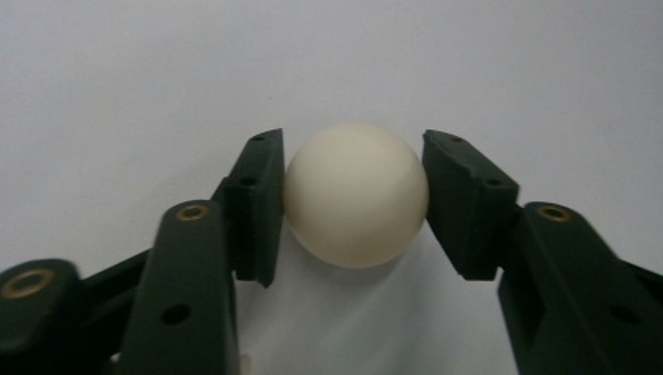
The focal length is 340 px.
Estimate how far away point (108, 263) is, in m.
0.096
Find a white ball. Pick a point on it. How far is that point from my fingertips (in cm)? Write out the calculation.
Where the fingertips would meet: at (345, 172), depth ≈ 10.8 cm
White ball: at (355, 188), depth ≈ 8.4 cm
Ahead = object depth - fingertip depth = 8.4 - 10.8 = -2.4 cm
Right of the fingertips ≈ 0.1 cm
Down from the fingertips ≈ 0.5 cm
Straight-line distance = √(ahead² + right² + down²) = √((-2.4)² + 0.1² + 0.5²) = 2.5 cm
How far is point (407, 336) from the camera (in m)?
0.102
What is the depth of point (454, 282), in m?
0.111
